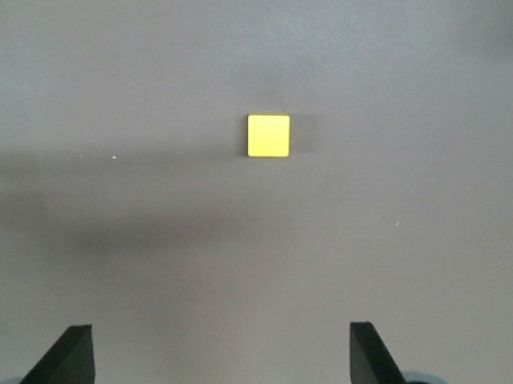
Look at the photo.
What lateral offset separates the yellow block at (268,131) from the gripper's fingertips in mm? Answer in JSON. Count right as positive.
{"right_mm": 36}

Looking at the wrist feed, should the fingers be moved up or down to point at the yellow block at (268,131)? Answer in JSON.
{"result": "up"}

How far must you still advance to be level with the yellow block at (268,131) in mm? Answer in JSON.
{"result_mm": 372}

